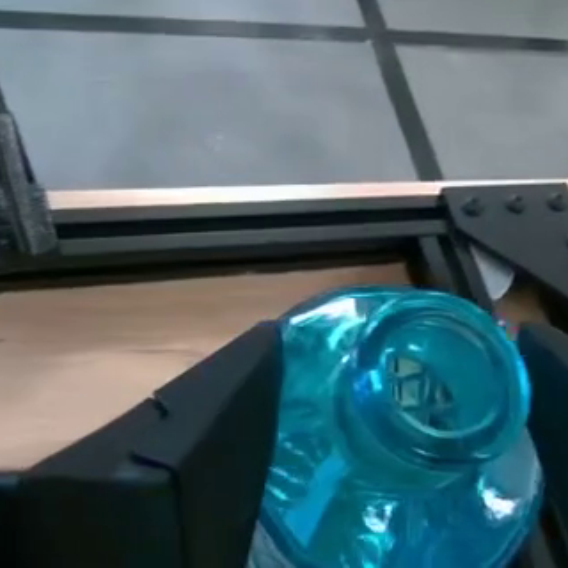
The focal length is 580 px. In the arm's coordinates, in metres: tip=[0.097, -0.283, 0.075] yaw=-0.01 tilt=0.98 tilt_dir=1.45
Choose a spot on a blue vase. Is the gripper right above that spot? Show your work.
Blue vase: pixel (403, 481)
Where the gripper would land: (401, 345)
Offset right in the picture ≈ -0.001 m
Offset up in the picture ≈ -0.025 m
Picture right, in the arm's axes = (cos(yaw), sin(yaw)) = (cos(-0.01), sin(-0.01)) = (1.000, -0.010)
Picture up, in the arm's axes = (-sin(yaw), cos(yaw)) = (0.010, 1.000)
Move = offset right * picture right + offset up * picture up = -0.001 * (1.000, -0.010) + (-0.025) * (0.010, 1.000) = (-0.001, -0.025) m
New position = tip + move = (0.097, -0.283) + (-0.001, -0.025) = (0.096, -0.308) m
Length of the move = sqrt((-0.001)^2 + (-0.025)^2) = 0.025 m
Lined up (within 0.02 m)? 0.025 >= 0.02, so no
